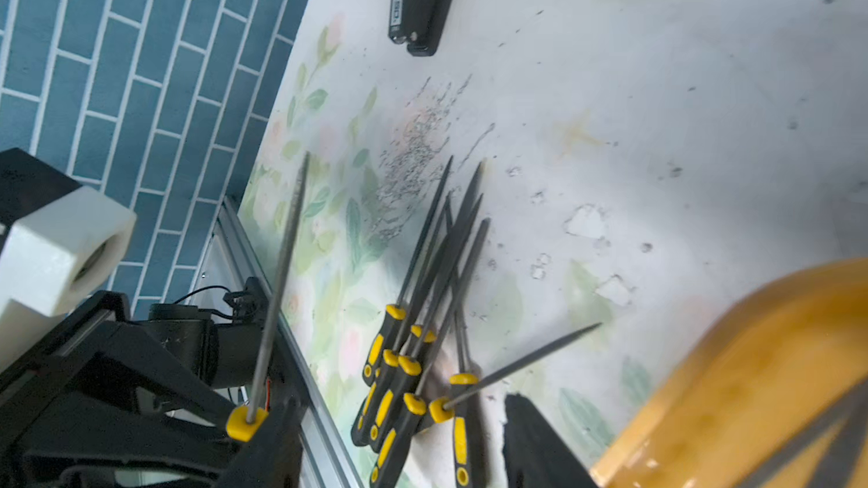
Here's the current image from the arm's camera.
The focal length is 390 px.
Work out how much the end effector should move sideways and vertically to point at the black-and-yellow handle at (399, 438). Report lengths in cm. 0.5 cm to the right / 15.0 cm down
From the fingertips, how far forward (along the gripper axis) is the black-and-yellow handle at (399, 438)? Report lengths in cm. Roughly 9.1 cm
